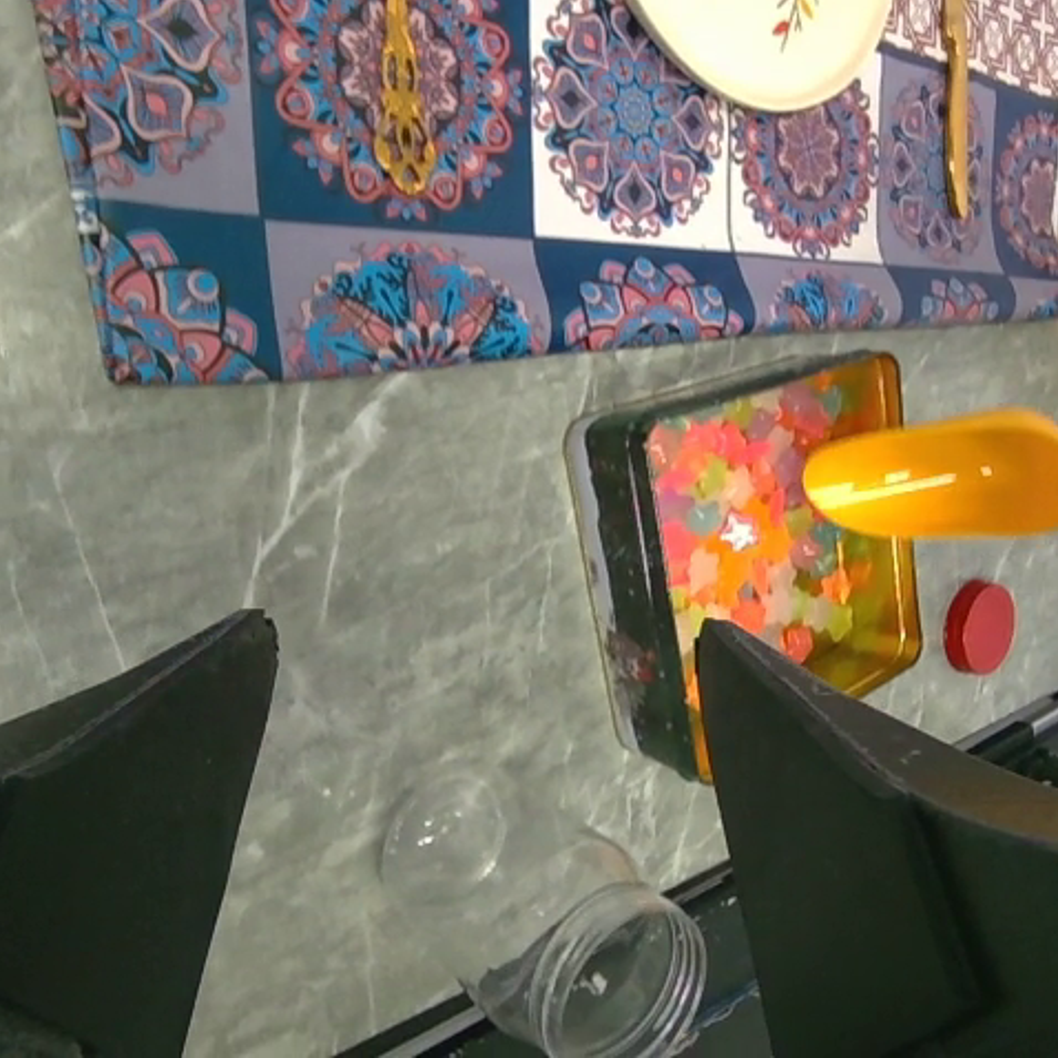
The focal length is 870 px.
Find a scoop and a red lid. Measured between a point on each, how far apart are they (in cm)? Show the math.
Scoop: pixel (1001, 472), depth ~ 36.8 cm
Red lid: pixel (981, 609), depth ~ 57.0 cm
Offset across the image ~ 12.6 cm
Depth offset = 57.0 - 36.8 = 20.2 cm
Straight-line distance = sqrt(offset across the image**2 + depth offset**2) = sqrt(12.6**2 + 20.2**2) = 23.8 cm
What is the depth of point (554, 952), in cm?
27.2
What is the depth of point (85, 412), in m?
0.288
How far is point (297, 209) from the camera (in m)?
0.315
